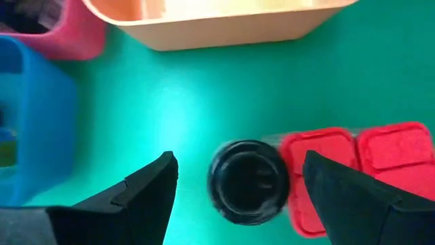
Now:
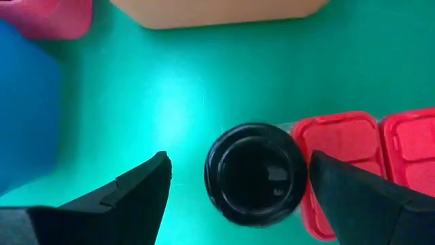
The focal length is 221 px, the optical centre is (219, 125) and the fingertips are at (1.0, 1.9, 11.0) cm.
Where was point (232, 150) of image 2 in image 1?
[230, 162]
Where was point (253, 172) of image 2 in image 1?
[247, 180]
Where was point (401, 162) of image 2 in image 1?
[372, 171]
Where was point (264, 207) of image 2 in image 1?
[255, 209]
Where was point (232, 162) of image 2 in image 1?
[231, 172]
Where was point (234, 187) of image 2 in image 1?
[231, 192]
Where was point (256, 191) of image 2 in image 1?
[249, 195]
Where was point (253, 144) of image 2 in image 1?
[248, 157]
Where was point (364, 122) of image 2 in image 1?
[341, 136]
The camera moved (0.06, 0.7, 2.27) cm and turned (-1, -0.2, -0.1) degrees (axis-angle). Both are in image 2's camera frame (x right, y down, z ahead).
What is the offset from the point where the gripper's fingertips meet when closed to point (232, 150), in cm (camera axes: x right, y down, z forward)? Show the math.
Match in image 1: (230, 162)
Lens distortion: small
With the camera's turn undone = (230, 162) rotated by (1, 0.2, 0.1) degrees = (231, 158)
Shift in y = 158 - 150 = 8 px, too small to triangulate
Depth by eye: about 9.5 cm
Right of the camera = (x - centre x) * depth / focal length = (232 - 219) * 9.5 / 221 = 0.6 cm
Down from the camera = (y - centre y) * depth / focal length = (150 - 125) * 9.5 / 221 = 1.1 cm
Offset = (right, down, depth) - fingertips = (0.6, 1.1, 9.5) - (1.0, 1.9, 11.0) = (-0.4, -0.8, -1.5) cm
Between the fingers? maybe
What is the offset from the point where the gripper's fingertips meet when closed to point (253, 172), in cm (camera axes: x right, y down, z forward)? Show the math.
Match in image 1: (247, 180)
Lens distortion: small
With the camera's turn undone = (247, 180) rotated by (1, 0.2, 0.1) degrees = (248, 176)
Shift in x = 248 - 253 = -5 px, too small to triangulate
Depth by eye: about 9.4 cm
Right of the camera = (x - centre x) * depth / focal length = (253 - 219) * 9.4 / 221 = 1.4 cm
Down from the camera = (y - centre y) * depth / focal length = (172 - 125) * 9.4 / 221 = 2.0 cm
Offset = (right, down, depth) - fingertips = (1.4, 2.0, 9.4) - (1.0, 1.9, 11.0) = (0.4, 0.1, -1.6) cm
Between the fingers? yes
